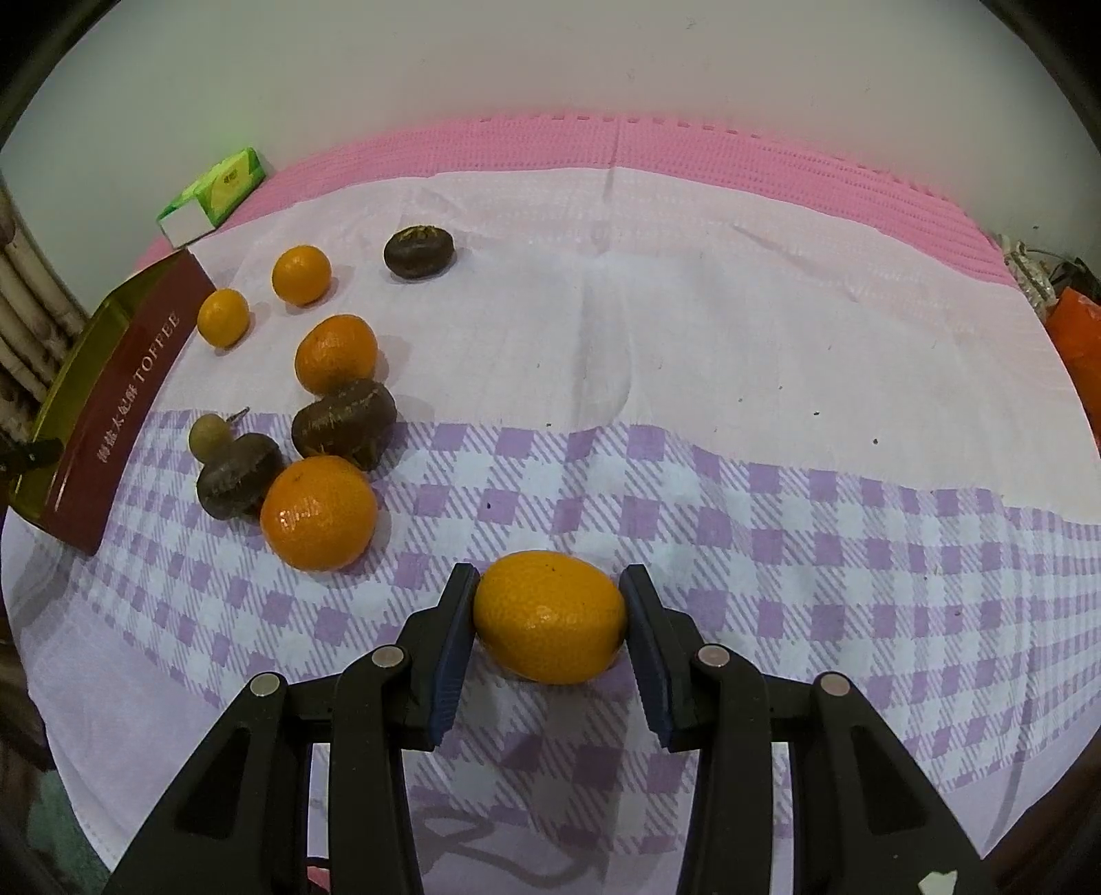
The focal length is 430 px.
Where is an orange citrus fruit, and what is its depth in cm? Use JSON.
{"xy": [550, 615], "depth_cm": 9.5}
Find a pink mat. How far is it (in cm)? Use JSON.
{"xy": [688, 160], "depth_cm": 26.6}
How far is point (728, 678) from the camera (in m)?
0.068
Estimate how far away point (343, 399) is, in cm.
13.6
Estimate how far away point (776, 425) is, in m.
0.151
